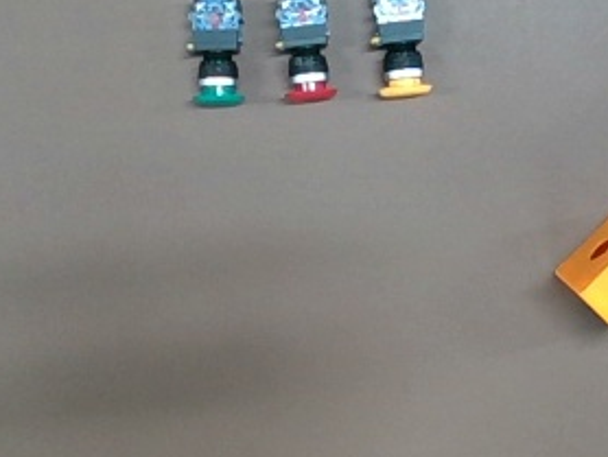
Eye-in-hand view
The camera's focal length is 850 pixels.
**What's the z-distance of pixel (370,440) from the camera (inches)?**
Estimated at 26.9 in.

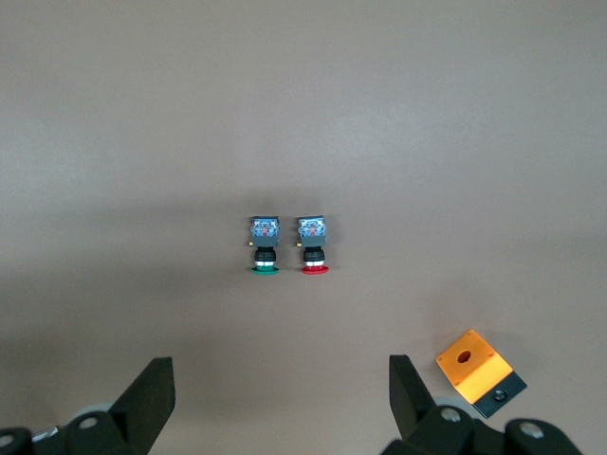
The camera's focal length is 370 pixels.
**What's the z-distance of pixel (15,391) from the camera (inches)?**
Estimated at 21.7 in.

